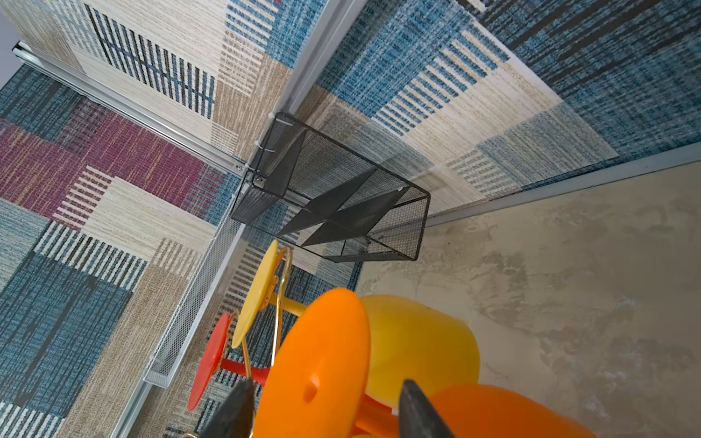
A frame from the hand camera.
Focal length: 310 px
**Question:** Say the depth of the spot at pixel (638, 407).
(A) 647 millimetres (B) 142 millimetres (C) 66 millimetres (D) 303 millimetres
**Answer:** (D)

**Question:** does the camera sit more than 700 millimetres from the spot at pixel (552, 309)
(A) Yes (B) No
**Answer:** (B)

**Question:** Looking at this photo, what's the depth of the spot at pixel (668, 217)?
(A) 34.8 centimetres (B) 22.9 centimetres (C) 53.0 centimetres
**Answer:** (A)

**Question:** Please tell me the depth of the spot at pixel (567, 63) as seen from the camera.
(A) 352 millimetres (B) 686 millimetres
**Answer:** (A)

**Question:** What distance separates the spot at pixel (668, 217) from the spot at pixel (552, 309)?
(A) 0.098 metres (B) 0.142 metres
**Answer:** (B)

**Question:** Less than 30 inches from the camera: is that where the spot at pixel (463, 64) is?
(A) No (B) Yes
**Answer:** (B)

